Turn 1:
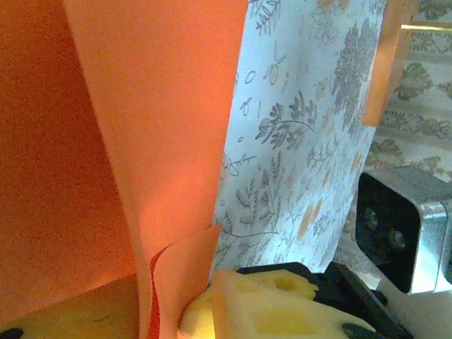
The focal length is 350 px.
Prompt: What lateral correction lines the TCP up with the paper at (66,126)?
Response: 26 mm left to line up with the paper at (66,126).

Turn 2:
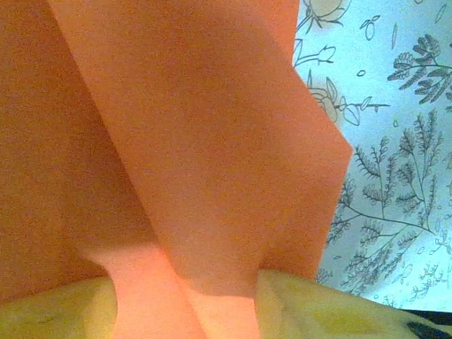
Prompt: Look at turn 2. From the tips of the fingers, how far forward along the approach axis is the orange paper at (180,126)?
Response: Roughly 6 mm ahead of the tips.

